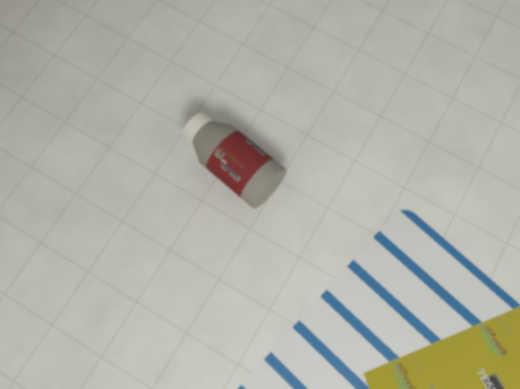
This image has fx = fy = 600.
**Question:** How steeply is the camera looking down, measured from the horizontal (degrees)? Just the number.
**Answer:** 76

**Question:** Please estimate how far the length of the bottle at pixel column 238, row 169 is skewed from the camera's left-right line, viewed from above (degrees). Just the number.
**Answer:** 42

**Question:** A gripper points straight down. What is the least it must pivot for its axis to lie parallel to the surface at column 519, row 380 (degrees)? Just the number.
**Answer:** 58

